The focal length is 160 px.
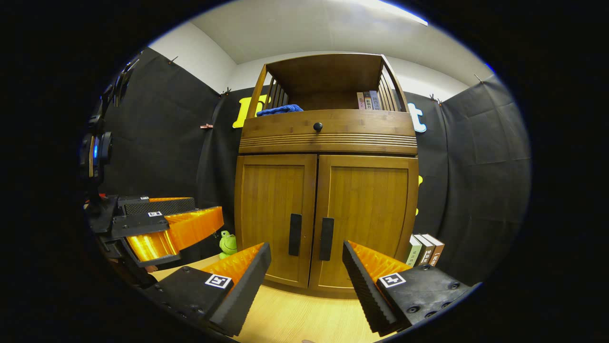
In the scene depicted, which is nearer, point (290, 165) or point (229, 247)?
point (290, 165)

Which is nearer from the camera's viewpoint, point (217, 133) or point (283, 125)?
point (283, 125)

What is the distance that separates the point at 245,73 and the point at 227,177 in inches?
70.40

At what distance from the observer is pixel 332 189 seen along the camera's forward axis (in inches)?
15.63

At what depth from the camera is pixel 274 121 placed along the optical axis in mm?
471

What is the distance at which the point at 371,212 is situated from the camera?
36.4 centimetres

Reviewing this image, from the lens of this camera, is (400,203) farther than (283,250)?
No

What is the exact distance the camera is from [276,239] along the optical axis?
431 mm

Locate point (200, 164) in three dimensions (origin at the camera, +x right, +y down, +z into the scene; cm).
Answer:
(-77.3, -9.0, 92.6)

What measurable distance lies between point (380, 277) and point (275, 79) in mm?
992

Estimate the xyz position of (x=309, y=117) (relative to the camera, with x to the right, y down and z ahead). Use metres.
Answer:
(0.013, -0.198, 0.437)

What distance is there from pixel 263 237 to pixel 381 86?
35.92 inches

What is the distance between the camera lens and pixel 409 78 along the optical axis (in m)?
1.04

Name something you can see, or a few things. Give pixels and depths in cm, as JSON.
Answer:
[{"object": "dark vertical handle", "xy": [295, 234], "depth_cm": 38.2}, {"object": "green toy frog", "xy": [228, 244], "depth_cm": 55.9}, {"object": "wooden double-door shoe cabinet", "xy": [328, 190], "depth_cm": 39.9}, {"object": "round knob", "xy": [318, 126], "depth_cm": 40.5}]

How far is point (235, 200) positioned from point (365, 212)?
408mm

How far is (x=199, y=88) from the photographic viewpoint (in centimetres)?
82.1

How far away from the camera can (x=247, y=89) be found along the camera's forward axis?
106.5 cm

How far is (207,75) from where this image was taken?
118.6 cm
